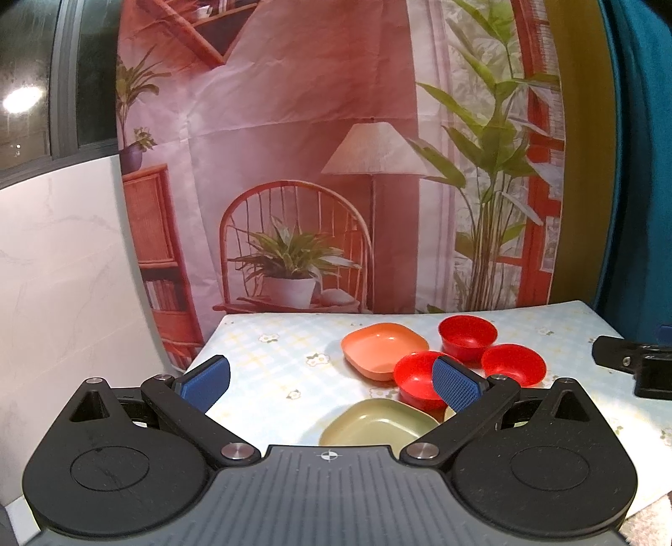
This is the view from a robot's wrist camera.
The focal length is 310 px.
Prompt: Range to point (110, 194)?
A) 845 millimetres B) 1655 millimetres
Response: A

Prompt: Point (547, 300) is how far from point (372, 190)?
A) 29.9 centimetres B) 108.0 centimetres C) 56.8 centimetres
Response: C

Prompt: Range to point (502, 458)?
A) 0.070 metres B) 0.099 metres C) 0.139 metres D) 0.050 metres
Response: D

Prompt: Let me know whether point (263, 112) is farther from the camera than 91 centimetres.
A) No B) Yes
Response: A

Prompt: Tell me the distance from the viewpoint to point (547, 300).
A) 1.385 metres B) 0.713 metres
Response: B

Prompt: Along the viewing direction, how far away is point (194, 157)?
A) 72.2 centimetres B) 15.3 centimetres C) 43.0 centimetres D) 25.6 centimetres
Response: A

